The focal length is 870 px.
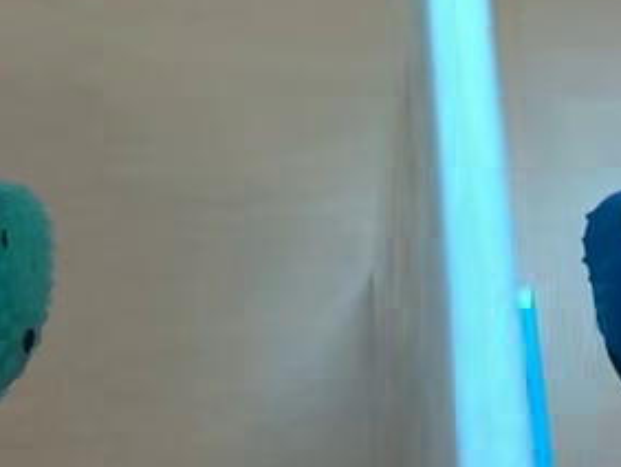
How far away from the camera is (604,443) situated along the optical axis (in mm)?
217

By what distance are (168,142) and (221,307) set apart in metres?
0.054

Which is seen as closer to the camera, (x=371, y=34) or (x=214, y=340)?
(x=214, y=340)

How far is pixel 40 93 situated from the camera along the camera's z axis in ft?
0.866

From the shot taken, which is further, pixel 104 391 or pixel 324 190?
pixel 324 190

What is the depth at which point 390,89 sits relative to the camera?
26.0 centimetres

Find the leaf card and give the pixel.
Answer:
(441,113)

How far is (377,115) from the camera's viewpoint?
25.7 cm

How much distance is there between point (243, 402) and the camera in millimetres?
224

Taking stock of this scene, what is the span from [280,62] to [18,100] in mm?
78

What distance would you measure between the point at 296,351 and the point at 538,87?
0.110m

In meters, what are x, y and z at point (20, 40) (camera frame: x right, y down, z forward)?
(-0.088, -0.059, 0.272)

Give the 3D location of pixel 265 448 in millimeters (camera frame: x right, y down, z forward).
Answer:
(-11, 53, 220)

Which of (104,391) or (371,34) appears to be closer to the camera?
(104,391)

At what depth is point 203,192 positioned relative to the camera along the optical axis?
0.249 meters

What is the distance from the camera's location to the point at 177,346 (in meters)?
0.231

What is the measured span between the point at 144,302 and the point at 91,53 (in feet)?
0.274

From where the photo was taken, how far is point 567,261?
0.780ft
